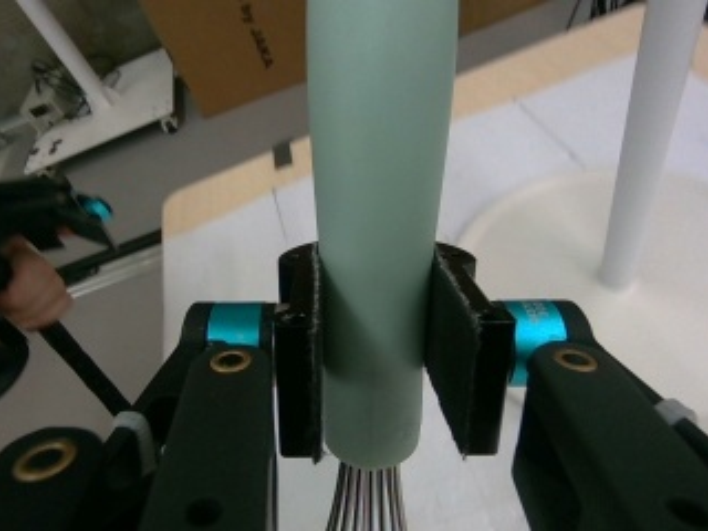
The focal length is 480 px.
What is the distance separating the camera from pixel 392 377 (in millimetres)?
99

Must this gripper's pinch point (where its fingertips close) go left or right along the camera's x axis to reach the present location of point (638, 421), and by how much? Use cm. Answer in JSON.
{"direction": "right", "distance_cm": 3.1}

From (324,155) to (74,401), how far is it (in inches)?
53.21

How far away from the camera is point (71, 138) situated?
76.57 inches

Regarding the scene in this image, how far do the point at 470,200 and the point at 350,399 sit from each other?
1.083 feet

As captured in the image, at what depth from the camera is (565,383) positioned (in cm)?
6.4

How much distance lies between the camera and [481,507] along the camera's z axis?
0.862 feet

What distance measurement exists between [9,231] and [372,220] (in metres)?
0.296

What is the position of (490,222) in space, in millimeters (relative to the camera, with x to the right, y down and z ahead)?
(102, -33, 371)

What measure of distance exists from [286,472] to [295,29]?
1.813m

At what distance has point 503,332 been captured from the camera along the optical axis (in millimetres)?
72

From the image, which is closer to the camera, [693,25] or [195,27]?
[693,25]

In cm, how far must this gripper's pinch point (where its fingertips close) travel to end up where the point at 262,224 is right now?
35.5

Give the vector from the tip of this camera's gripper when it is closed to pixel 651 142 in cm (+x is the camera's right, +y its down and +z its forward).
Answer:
(13.3, -6.2, 11.2)

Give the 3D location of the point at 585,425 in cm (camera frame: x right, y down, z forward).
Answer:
(2.6, 1.8, 5.6)

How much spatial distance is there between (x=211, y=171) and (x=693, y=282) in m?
1.601

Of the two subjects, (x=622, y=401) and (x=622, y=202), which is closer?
(x=622, y=401)

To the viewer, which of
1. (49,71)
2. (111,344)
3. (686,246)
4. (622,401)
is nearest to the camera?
(622,401)

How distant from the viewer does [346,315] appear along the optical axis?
9.3cm

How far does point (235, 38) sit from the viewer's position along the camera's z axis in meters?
1.742

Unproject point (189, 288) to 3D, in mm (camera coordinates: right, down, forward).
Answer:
(-149, 21, 424)

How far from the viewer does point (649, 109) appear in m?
0.213

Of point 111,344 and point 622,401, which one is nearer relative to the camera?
point 622,401

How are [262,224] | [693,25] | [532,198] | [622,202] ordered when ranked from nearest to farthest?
1. [693,25]
2. [622,202]
3. [532,198]
4. [262,224]

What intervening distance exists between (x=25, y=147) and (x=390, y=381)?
270.0cm

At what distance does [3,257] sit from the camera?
0.999 feet

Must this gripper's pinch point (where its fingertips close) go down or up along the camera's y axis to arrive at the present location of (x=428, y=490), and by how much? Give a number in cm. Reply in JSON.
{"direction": "down", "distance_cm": 12.1}
